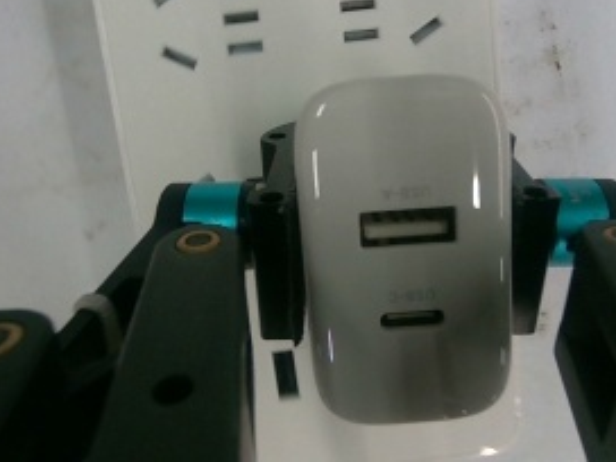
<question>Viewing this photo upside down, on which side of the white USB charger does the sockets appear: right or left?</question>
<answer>right</answer>
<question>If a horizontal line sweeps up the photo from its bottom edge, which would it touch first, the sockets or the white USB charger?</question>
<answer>the white USB charger</answer>
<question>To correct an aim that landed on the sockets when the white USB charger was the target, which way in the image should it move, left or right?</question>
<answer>right</answer>
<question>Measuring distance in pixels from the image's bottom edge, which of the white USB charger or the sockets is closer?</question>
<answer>the white USB charger</answer>
